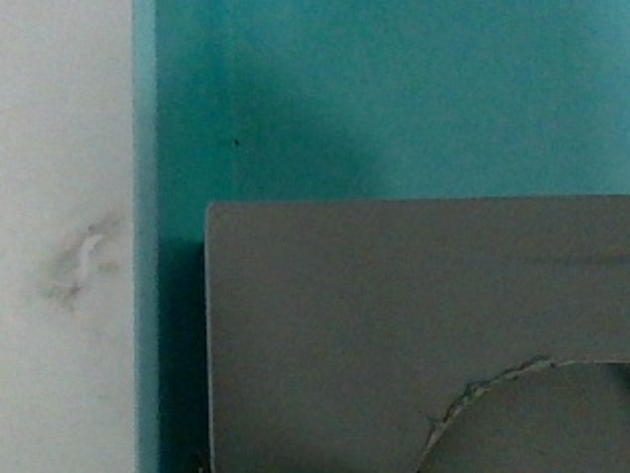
Compared with pixel (450, 209), is pixel (320, 43) closer to the camera?
[A] No
[B] Yes
Answer: [A] No
Which is nearer in depth, pixel (422, 127) or pixel (285, 325)?
[A] pixel (422, 127)
[B] pixel (285, 325)
Answer: [B] pixel (285, 325)
From the camera's point of view, is pixel (600, 339) or pixel (57, 153) farther away?
[A] pixel (600, 339)
[B] pixel (57, 153)
Answer: [B] pixel (57, 153)
What's the camera's distance to pixel (482, 221)?
[A] 21 cm
[B] 10 cm
[C] 45 cm
Answer: [B] 10 cm
